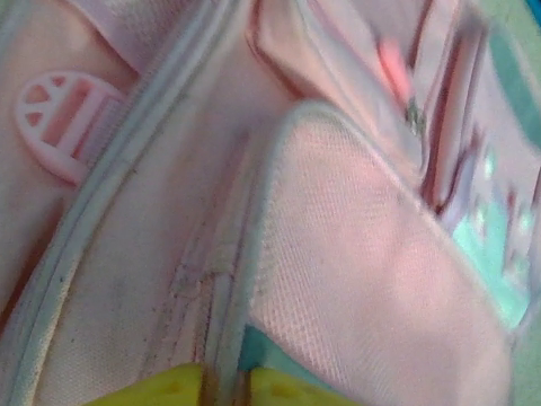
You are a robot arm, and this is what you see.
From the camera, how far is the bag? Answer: approximately 0.154 metres
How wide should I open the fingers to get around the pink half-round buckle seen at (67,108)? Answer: approximately 0.034 metres
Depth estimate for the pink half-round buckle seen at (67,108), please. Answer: approximately 0.156 metres
